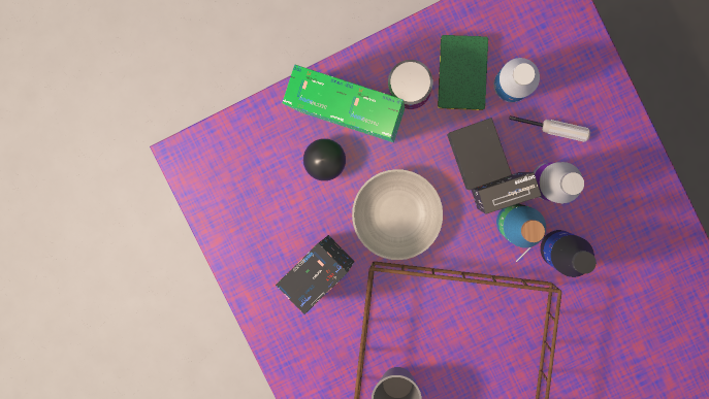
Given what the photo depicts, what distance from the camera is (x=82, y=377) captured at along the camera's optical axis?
2.528m

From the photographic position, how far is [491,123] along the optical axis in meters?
1.430

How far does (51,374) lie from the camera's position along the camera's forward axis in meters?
2.532

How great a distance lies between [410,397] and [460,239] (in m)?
0.262

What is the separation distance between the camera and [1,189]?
252.4cm

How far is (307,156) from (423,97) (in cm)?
20.9

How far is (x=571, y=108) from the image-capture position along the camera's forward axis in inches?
59.39

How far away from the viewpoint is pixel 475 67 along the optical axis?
1.489 meters

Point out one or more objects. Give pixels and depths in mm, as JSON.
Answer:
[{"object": "cup", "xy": [396, 397], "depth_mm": 1536}, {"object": "box", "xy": [506, 192], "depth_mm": 1339}, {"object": "bottle", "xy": [568, 254], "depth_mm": 1341}]

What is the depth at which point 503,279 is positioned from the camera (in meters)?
1.518

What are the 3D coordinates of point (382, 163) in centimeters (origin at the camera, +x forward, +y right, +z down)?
(153.0, 4.5, -5.8)

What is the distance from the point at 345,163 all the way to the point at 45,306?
1.343 meters

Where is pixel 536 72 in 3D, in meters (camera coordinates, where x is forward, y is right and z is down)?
(1.381, 0.263, -0.184)

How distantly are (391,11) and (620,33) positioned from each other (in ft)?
2.120

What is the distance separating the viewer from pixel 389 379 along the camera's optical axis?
1536mm
